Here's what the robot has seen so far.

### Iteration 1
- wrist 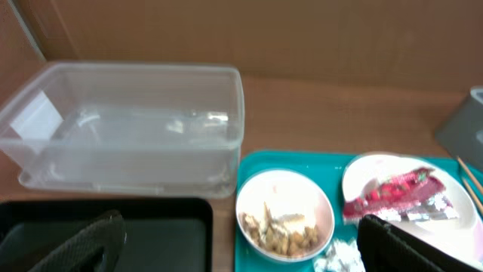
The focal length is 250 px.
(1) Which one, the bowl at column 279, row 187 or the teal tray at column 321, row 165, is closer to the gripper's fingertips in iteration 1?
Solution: the bowl

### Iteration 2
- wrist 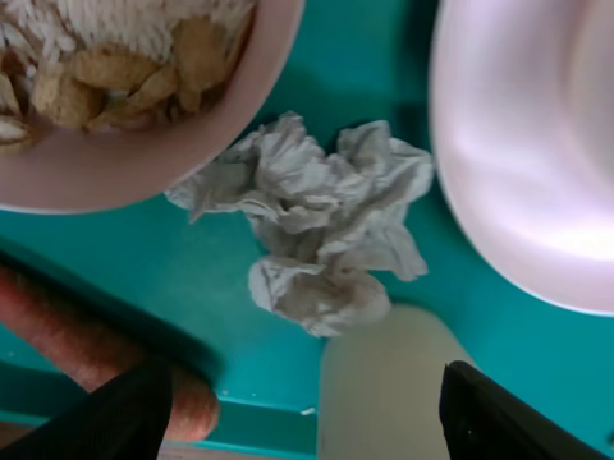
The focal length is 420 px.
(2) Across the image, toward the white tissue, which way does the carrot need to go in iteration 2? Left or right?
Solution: right
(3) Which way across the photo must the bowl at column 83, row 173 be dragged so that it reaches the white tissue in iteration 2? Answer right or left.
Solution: right
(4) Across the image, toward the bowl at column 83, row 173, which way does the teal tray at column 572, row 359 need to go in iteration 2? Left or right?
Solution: left
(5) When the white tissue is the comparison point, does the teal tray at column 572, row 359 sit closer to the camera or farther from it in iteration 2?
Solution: farther
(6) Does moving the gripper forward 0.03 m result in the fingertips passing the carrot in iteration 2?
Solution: no
